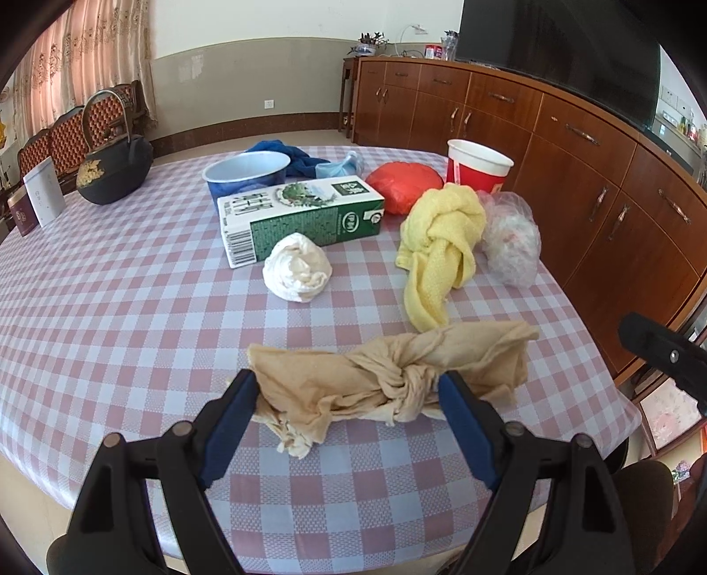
Find the distance between the point at (264,101) and the camera. In centimeters, please. Round it. Just the number. Answer: 185
How far away does the beige rag at (389,376) sit from the point where this was shot? In centimeters, please. Round it. Just the number. Answer: 11
With the point at (370,372) as zero, what's the depth of the point at (291,344)? In centimeters, please. Round it. Just the number. Answer: 4
What's the distance to the point at (344,151) from the camera position? In centimeters, please. Round it. Just the number. Answer: 40
The point at (373,486) — depth? In centimeters, please. Round it. Just the number. Answer: 10
Report the depth value at the point at (295,363). In centimeters, please. Round it. Just the number. Answer: 11
How far away does the point at (361,305) sit from the point where this was shot? In centimeters, please. Round it. Just the number. Answer: 18
